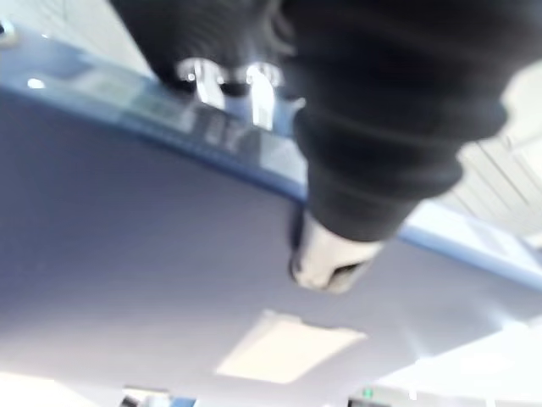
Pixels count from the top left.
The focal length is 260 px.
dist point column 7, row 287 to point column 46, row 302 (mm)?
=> 23 millimetres.
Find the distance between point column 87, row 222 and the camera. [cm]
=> 7.1 centimetres.
